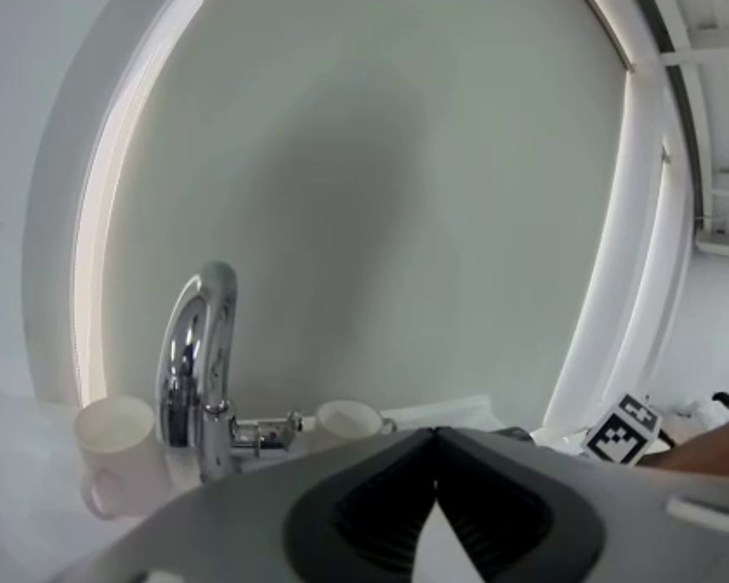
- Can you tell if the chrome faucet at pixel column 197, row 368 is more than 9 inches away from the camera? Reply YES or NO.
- NO
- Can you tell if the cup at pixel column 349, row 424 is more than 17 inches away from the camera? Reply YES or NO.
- NO
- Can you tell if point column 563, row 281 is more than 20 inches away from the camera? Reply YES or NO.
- YES
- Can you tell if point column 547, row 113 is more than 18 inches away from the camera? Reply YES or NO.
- YES
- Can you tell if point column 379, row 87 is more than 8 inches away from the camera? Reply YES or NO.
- YES
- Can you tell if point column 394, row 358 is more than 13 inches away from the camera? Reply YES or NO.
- YES
